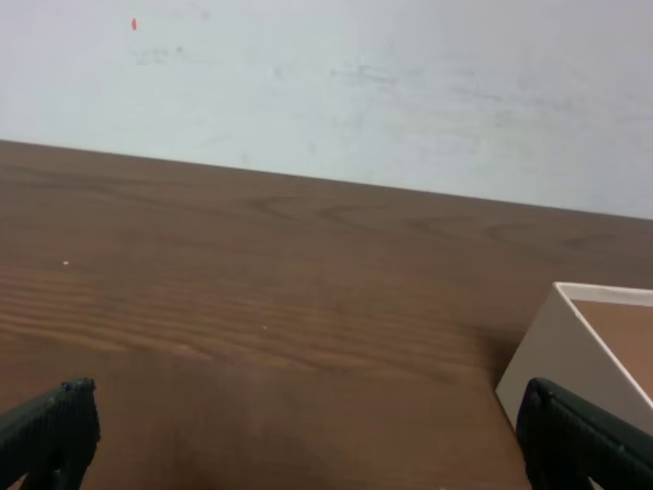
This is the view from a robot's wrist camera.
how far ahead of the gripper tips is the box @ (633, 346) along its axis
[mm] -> 171 mm
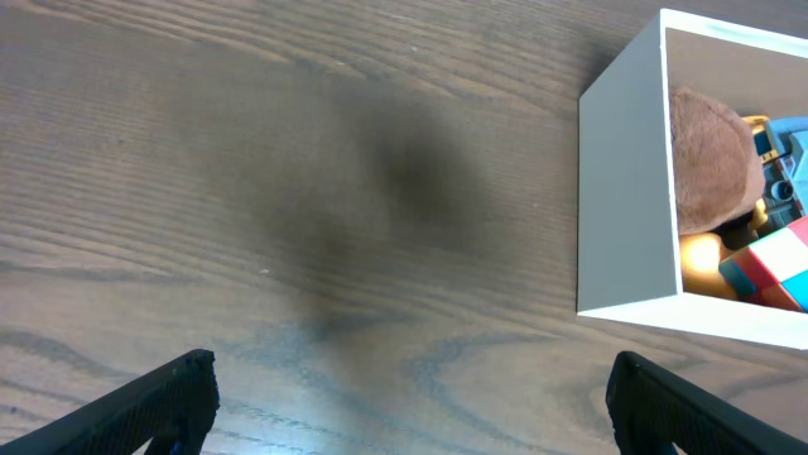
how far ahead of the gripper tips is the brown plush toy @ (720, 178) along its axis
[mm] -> 172 mm
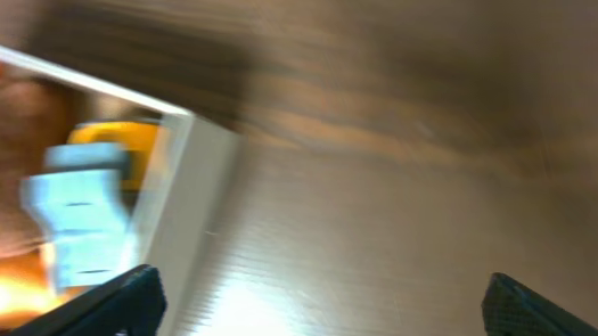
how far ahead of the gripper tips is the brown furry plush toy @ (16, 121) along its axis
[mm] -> 127 mm
